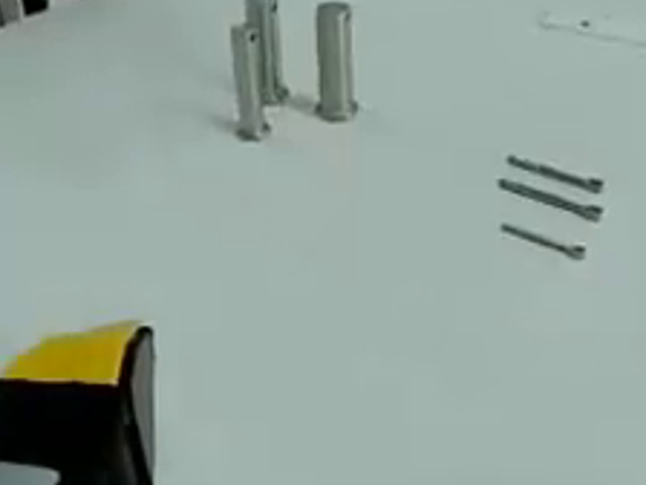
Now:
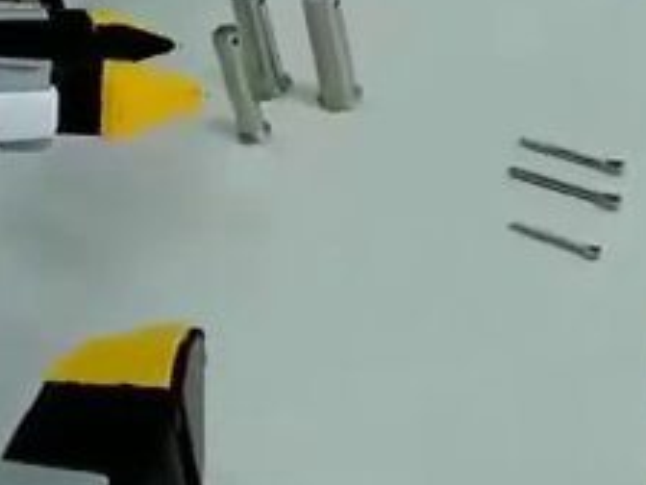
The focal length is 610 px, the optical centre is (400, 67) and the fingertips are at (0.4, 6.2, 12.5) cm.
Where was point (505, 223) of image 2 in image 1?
[496, 225]
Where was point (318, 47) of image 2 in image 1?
[323, 58]
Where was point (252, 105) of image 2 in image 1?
[257, 105]
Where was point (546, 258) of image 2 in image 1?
[533, 258]
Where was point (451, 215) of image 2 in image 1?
[445, 215]
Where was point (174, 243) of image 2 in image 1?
[171, 223]
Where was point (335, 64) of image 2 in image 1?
[337, 77]
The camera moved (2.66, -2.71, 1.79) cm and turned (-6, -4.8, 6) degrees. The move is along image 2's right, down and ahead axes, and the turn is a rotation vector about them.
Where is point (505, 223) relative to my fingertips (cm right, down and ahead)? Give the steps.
In image 1: (496, 225)
Lens distortion: small
Without the rotation = (496, 225) rotated by (6, 4.8, -6) degrees = (559, 147)
Parallax in y = 147 - 223 = -76 px
Pixels from centre = 147 - 67 = 80 px
Depth = (focal length * move down - pixels from centre * move ahead) / parallax = (610 * (-2.71) - 80 * 1.79) / (-76) = (-1653.1 - 143.2) / (-76) = -1796.3 / (-76) = 23.6 cm
Right of the camera ~ 4.2 cm
Down from the camera ~ 6.3 cm
From the fingertips = (right, down, depth) - fingertips = (4.2, 6.3, 23.6) - (0.4, 6.2, 12.5) = (3.8, 0.1, 11.1) cm
Is that point where the fingertips would close? no
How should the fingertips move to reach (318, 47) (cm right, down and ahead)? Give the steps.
In image 1: (323, 58)
Lens distortion: small
Without the rotation = (323, 58) rotated by (6, 4.8, -6) degrees = (370, 0)
Parallax in x = 370 - 318 = 52 px
Pixels from centre = 370 - 400 = -30 px
Depth = (focal length * move right - pixels from centre * move ahead) / parallax = (610 * 2.66 - (-30) * 1.79) / 52 = (1622.6 - (-53.7)) / 52 = 1676.3 / 52 = 32.2 cm
Right of the camera = (x - centre x) * depth / focal length = (318 - 400) * 32.2 / 610 = -4.3 cm
Down from the camera = (y - centre y) * depth / focal length = (47 - 67) * 32.2 / 610 = -1.1 cm
From the fingertips = (right, down, depth) - fingertips = (-4.3, -1.1, 32.2) - (0.4, 6.2, 12.5) = (-4.7, -7.3, 19.7) cm
Is that point where the fingertips would close? no
